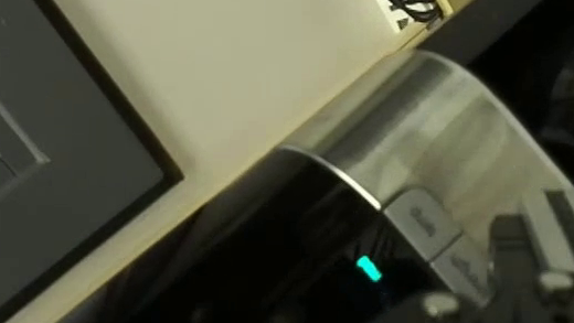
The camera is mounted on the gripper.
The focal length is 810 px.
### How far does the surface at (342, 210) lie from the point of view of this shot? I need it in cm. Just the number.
18.6

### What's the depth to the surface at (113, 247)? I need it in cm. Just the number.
52.0

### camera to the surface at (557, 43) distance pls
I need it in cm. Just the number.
27.6

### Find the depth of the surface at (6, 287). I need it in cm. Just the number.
49.7

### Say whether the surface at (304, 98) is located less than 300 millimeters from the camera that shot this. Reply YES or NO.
NO.

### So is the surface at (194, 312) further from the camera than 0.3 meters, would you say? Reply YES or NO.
NO.

